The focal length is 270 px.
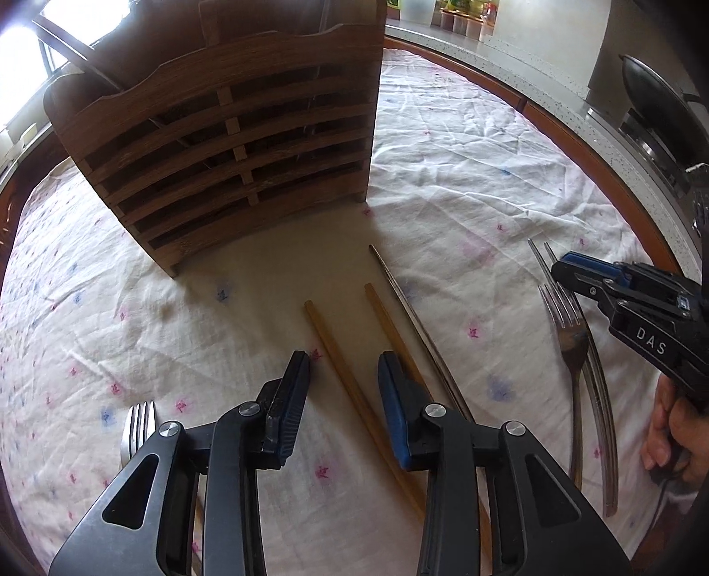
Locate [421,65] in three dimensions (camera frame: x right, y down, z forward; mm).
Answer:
(140, -392, 339)

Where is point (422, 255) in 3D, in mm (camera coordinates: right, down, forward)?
(49, -21, 156)

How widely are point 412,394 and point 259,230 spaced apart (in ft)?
0.426

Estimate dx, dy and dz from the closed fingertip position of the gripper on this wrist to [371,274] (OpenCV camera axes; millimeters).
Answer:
(17, -44, 19)

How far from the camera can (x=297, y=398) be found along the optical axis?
0.093 metres

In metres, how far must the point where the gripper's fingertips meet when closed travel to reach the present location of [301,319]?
0.029

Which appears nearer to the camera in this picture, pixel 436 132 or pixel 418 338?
pixel 418 338

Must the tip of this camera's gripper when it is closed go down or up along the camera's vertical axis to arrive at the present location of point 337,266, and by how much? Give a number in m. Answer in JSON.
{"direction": "up", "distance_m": 0.049}

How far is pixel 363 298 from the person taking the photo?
0.469ft

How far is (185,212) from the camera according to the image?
0.121 m

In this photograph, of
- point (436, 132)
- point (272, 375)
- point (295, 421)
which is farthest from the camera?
point (436, 132)

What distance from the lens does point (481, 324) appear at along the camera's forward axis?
13.7 cm

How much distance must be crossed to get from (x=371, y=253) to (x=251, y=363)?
0.291ft

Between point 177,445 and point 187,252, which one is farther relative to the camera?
point 187,252

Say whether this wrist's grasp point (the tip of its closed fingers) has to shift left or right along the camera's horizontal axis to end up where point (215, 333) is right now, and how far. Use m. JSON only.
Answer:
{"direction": "left", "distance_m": 0.066}

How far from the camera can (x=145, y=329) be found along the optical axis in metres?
0.131

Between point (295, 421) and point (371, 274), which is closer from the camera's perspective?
point (295, 421)

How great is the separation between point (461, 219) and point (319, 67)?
13.3 cm

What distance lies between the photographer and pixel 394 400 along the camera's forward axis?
3.24 inches

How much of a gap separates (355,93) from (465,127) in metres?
0.201

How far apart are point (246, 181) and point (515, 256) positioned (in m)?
0.173

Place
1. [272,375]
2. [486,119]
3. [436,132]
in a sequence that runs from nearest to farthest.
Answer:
[272,375] → [436,132] → [486,119]

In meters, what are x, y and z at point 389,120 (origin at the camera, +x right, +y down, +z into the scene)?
(0.049, -0.172, 0.235)

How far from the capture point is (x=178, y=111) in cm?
7.7

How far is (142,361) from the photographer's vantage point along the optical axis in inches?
4.80

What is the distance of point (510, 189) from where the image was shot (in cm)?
19.1

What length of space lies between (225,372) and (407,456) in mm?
96
